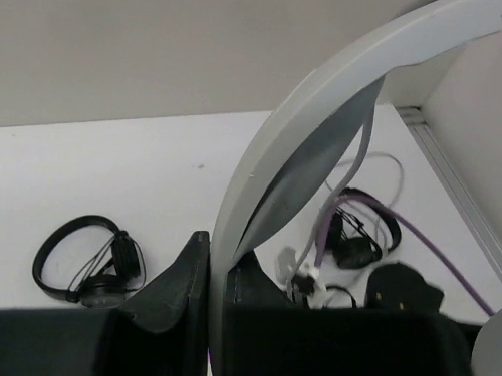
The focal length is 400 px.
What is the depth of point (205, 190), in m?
0.767
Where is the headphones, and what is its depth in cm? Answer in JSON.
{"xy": [99, 290], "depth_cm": 57.1}
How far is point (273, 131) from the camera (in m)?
0.092
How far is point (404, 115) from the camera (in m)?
1.011
